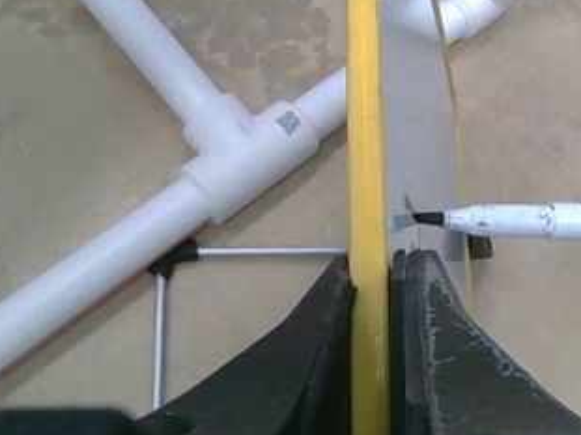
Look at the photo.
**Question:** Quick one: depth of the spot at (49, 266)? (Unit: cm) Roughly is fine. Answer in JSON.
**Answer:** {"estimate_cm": 40}

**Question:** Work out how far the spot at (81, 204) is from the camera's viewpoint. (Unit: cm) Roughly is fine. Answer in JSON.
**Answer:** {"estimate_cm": 41}

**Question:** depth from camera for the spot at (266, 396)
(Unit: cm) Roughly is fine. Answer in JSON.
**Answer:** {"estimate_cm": 9}

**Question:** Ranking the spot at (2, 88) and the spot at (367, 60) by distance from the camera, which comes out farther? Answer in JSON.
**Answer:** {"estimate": "spot at (2, 88)"}

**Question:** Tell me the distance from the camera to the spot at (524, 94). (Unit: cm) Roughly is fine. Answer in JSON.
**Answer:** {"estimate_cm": 47}

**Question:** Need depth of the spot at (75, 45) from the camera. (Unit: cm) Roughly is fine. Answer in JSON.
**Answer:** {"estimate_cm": 44}

